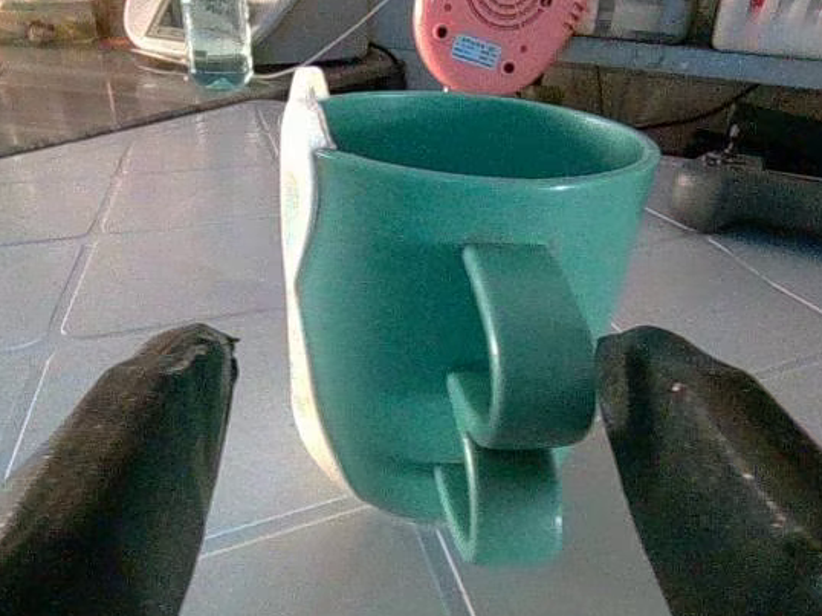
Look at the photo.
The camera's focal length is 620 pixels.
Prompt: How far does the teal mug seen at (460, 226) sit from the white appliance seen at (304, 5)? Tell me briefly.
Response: Around 69.1 centimeters.

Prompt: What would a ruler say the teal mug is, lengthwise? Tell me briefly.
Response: 10.9 centimeters.

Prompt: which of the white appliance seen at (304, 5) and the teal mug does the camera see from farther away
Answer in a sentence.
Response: I think the white appliance.

